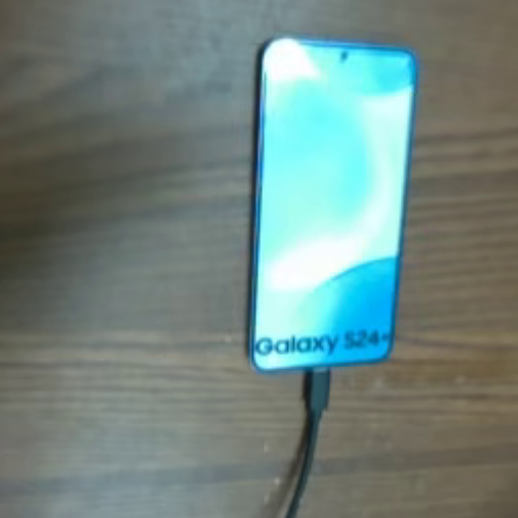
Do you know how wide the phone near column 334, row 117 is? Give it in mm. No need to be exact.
74mm

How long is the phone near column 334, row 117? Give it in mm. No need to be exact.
158mm

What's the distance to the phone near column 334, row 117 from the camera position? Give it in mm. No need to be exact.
305mm

